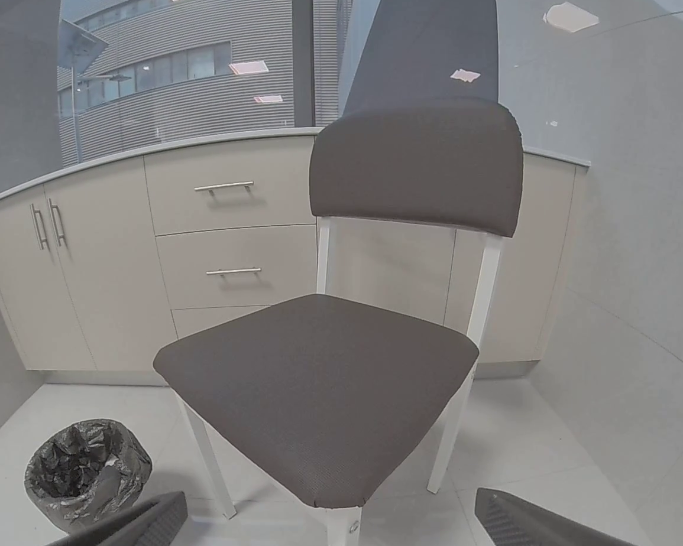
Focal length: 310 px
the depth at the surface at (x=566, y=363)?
about 33.2 inches

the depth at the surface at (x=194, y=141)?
about 28.5 inches

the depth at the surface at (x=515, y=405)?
about 35.4 inches

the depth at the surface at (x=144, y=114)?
about 46.9 inches

